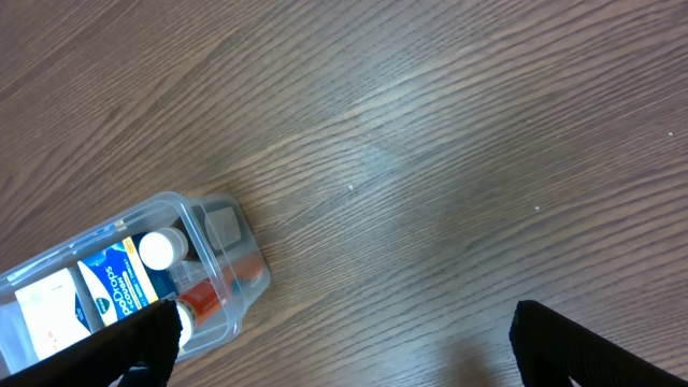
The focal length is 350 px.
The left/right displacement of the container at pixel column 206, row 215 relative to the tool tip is 12cm left.
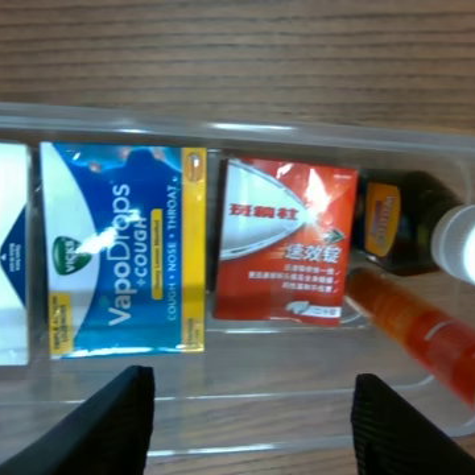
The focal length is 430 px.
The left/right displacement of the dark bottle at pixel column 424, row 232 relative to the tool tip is 7cm right.
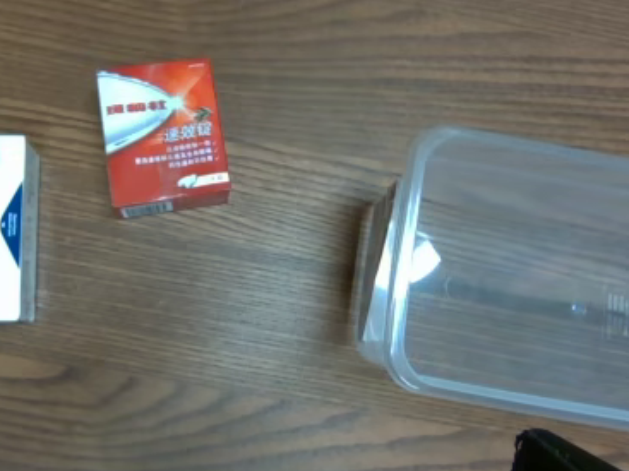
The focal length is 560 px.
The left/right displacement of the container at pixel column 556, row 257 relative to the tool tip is 21cm right.
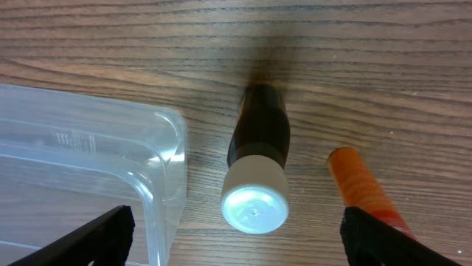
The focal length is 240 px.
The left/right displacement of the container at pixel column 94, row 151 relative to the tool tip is 14cm left.
